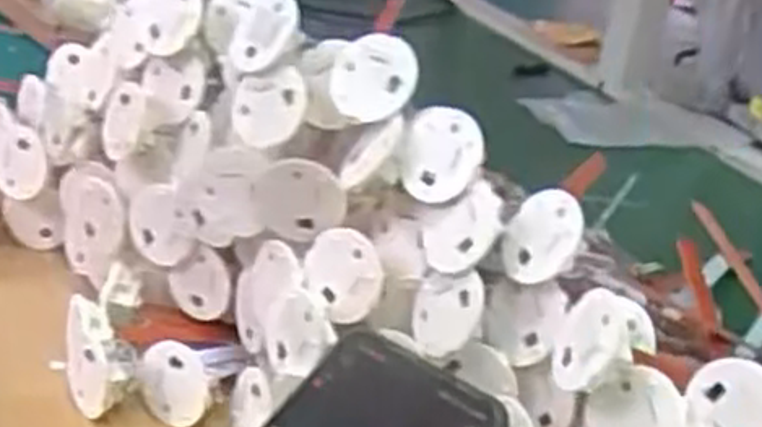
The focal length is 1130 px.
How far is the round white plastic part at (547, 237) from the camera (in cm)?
44.8
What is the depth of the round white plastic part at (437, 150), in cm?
46.2
